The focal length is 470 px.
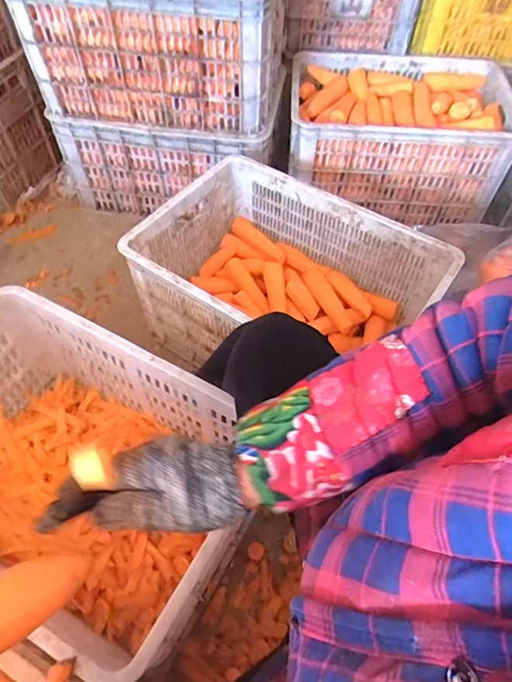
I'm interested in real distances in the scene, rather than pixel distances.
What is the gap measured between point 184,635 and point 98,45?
3.507 ft

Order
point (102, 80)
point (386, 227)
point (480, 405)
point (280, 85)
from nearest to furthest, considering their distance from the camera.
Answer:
point (480, 405), point (386, 227), point (102, 80), point (280, 85)

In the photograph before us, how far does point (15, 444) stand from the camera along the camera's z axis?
0.833 metres

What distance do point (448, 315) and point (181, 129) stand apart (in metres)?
0.888

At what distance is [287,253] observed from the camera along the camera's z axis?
42.74 inches

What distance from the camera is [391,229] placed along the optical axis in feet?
2.912

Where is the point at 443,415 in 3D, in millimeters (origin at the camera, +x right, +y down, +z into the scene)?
(128, 50, 321)

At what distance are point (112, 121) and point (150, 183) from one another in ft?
0.574

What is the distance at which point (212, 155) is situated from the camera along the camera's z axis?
3.538 feet

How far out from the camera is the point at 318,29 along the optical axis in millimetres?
1212

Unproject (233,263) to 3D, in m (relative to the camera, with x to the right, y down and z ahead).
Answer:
(-0.052, -0.179, 1.080)

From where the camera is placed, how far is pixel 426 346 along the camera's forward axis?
0.326 meters

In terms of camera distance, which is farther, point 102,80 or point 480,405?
point 102,80

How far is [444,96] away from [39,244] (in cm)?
106.5

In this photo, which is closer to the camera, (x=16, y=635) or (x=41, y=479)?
(x=16, y=635)

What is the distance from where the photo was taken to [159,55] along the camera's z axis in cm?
92.3

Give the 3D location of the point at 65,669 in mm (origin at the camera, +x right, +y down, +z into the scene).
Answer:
(-197, 340, 486)

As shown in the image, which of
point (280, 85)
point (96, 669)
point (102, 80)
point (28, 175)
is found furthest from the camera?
point (28, 175)

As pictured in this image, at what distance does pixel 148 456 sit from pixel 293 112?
37.56 inches

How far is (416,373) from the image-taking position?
12.74 inches

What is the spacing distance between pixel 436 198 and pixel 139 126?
0.733 m

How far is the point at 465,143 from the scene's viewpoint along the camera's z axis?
1.028 meters

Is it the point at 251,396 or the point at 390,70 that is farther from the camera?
the point at 390,70
